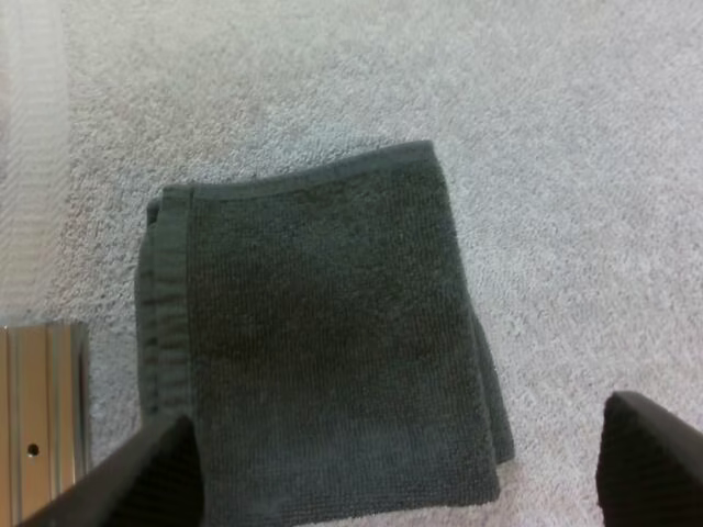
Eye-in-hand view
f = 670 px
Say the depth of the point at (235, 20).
That's 33.8 cm.
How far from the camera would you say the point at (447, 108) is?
Depth: 32.9 cm.
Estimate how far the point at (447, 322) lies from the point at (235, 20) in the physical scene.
The distance is about 18.8 cm.
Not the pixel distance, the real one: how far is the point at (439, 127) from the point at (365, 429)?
About 15.0 cm apart.
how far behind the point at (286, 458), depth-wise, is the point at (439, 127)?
4.9 cm.
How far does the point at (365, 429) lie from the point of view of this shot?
The point at (365, 429) sits about 28.1 cm away.
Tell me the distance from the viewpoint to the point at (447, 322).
27.7 cm or so.
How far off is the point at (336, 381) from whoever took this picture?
28.5 cm from the camera.
